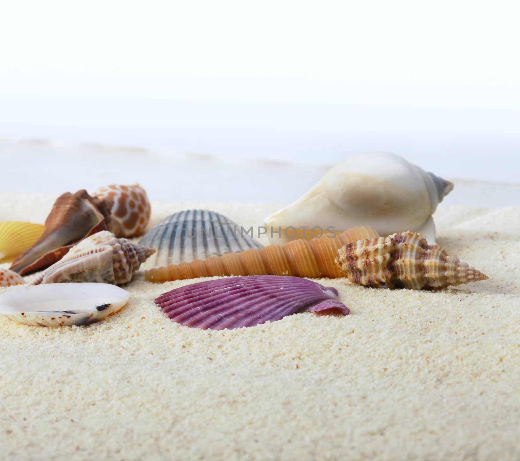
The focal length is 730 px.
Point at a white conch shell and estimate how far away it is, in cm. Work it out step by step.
Location: (366, 199)
Endpoints: (265, 219), (452, 185)
Size in pixels = sqrt((452 - 265)**2 + (219 - 185)**2) = 190 px
Physical size ~ 7.6 cm
Distance from the camera = focal length * physical size / size in pixels = 730 * 7.6 / 190 = 29.2 cm
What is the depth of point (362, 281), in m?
0.230
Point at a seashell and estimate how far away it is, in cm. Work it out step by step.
Location: (271, 260)
Endpoints: (147, 277), (377, 235)
Size in pixels = sqrt((377 - 147)**2 + (277 - 235)**2) = 234 px
Physical size ~ 8.1 cm
Distance from the camera = focal length * physical size / size in pixels = 730 * 8.1 / 234 = 25.3 cm
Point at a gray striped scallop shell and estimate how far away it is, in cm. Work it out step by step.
Location: (194, 238)
Endpoints: (139, 244), (245, 232)
Size in pixels = sqrt((245 - 139)**2 + (244 - 232)**2) = 107 px
Physical size ~ 4.3 cm
Distance from the camera = focal length * physical size / size in pixels = 730 * 4.3 / 107 = 29.3 cm
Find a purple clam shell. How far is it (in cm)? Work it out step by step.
Location: (247, 300)
Endpoints: (158, 305), (337, 295)
Size in pixels = sqrt((337 - 158)**2 + (305 - 295)**2) = 179 px
Physical size ~ 5.2 cm
Distance from the camera = focal length * physical size / size in pixels = 730 * 5.2 / 179 = 21.2 cm
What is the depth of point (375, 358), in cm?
18.5
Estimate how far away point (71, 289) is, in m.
0.226
